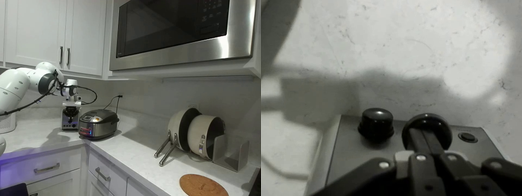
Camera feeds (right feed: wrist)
the black knob @ (375, 126) width (real) = 2.8cm
estimated depth of the larger round black handle @ (429, 119) = 17.0cm
